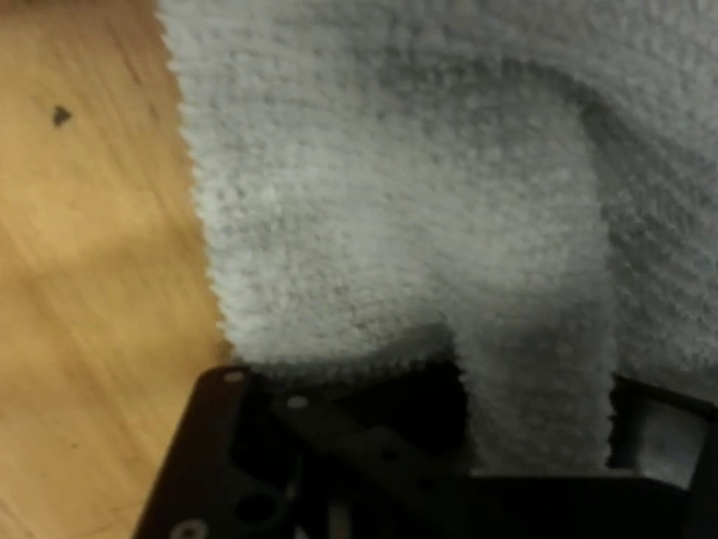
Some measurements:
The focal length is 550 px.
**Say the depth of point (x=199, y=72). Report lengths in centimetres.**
It's 10.9 centimetres away.

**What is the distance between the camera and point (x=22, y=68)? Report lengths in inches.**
4.8 inches.

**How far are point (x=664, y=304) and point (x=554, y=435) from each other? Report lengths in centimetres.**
I'd say 3.9 centimetres.

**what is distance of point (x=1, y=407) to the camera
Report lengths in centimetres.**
It's about 14.8 centimetres away.

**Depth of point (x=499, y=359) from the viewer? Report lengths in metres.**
Close to 0.118 metres.

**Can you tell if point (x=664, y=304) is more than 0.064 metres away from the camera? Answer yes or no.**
Yes

